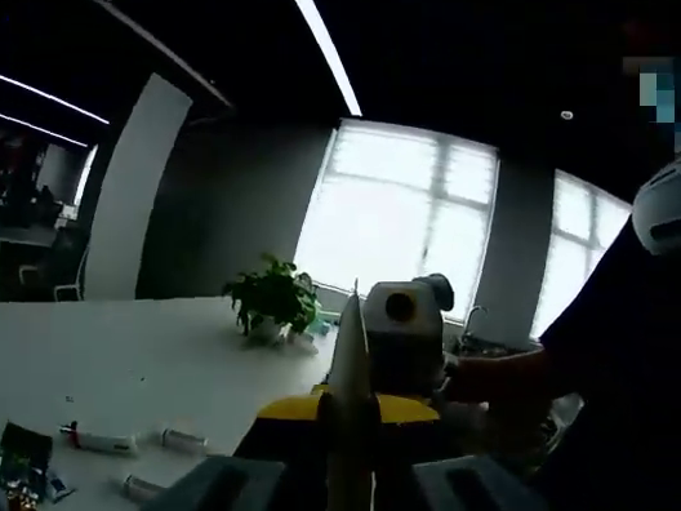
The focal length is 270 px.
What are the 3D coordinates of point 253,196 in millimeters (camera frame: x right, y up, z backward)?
(-967, 660, -2877)

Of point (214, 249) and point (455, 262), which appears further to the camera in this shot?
point (214, 249)

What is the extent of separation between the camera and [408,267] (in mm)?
2483

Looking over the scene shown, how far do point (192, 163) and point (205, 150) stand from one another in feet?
0.841

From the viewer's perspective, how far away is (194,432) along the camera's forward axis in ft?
1.305

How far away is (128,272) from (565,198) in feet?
15.429

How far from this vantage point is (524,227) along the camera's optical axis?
214.8cm

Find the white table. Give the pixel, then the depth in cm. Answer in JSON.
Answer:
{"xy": [120, 361], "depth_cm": 50.7}

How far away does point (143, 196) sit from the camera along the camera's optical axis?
7.602ft

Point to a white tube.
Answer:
[348, 387]

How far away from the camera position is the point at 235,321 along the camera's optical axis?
3.941 feet

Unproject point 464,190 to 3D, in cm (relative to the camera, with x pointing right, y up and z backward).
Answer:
(120.1, 64.5, -239.6)

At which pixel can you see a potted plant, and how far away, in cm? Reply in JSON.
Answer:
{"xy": [272, 300], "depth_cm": 104.1}

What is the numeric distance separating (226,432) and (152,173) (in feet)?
9.558

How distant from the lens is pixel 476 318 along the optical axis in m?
2.204

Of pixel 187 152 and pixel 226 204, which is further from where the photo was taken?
pixel 187 152

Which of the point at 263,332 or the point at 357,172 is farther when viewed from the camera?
the point at 357,172

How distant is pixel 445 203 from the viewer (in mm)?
2439

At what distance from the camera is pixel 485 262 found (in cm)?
223.5

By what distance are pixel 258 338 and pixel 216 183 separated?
8.599 feet
